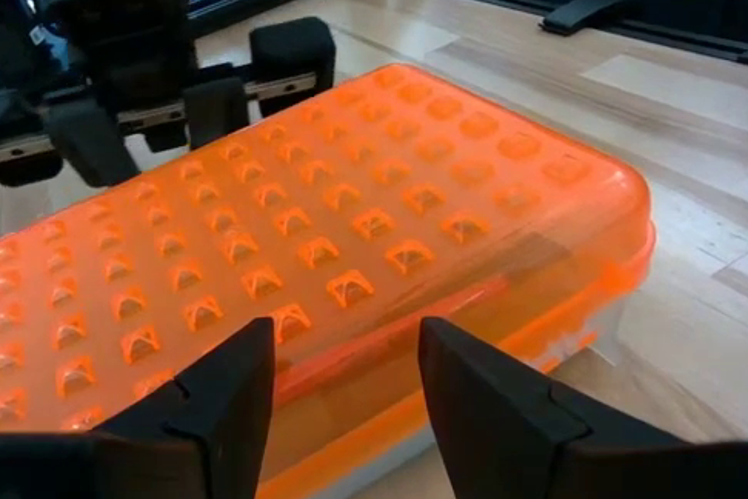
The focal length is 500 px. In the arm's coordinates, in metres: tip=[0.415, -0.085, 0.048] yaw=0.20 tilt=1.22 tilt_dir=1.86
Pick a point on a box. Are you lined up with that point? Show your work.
Box: at (396, 207)
Where the gripper would land if lowered straight down: (360, 375)
Error right in the picture ≈ 0.016 m
Error up in the picture ≈ 0.051 m
Picture right, in the arm's axes = (cos(yaw), sin(yaw)) = (cos(0.20), sin(0.20)) = (0.980, 0.199)
Picture up, in the arm's axes = (-sin(yaw), cos(yaw)) = (-0.199, 0.980)
Move = error right * picture right + error up * picture up = 0.016 * (0.980, 0.199) + 0.051 * (-0.199, 0.980) = (0.006, 0.053) m
New position = tip + move = (0.415, -0.085) + (0.006, 0.053) = (0.421, -0.032) m
Length of the move = sqrt(0.006^2 + 0.053^2) = 0.053 m
Lined up (within 0.02 m)? 0.053 >= 0.02, so no
